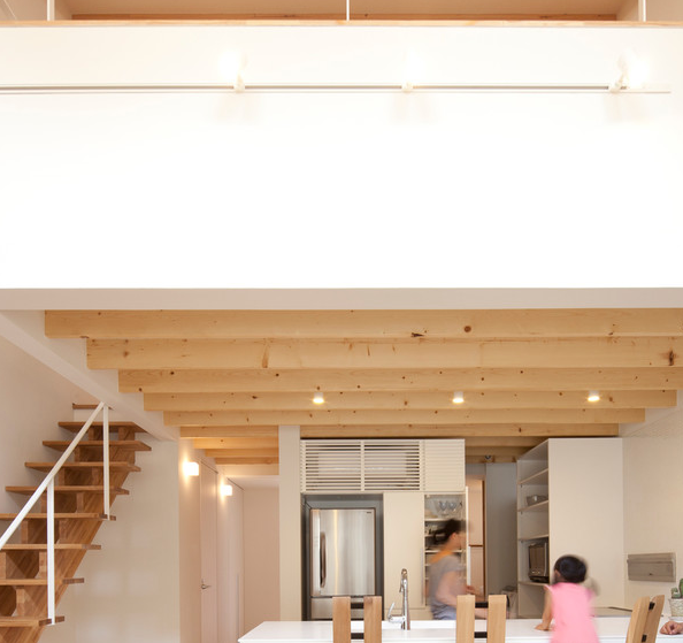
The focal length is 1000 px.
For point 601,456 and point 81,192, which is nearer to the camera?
point 81,192

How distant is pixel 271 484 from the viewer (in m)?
13.9

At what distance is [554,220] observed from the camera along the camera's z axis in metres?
4.25

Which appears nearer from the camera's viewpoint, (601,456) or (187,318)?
(187,318)

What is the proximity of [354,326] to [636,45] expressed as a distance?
2.00m

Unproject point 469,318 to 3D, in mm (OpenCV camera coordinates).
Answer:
(683, -18, 5332)

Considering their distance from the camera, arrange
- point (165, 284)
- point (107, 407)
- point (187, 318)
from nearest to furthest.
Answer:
1. point (165, 284)
2. point (187, 318)
3. point (107, 407)

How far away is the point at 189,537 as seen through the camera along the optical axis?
9246mm

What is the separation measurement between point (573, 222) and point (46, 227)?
222 cm

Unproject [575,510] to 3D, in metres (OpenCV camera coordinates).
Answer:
(2.13, 1.71, 9.08)

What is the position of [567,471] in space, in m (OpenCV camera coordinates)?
(2.07, 1.37, 9.14)

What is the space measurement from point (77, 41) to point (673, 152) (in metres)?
2.60

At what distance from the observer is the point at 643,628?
4.83 m

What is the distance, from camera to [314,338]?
5.74 m

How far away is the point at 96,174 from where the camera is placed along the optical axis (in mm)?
4259

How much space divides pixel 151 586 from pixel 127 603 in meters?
0.26

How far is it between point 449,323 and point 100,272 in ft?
6.55

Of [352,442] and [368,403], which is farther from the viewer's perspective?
[352,442]

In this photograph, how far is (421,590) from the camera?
929cm

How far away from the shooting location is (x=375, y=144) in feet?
14.1

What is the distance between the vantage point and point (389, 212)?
426 centimetres

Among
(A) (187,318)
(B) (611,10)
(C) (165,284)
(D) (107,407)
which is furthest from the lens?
(B) (611,10)

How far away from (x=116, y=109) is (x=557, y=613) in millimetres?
3427
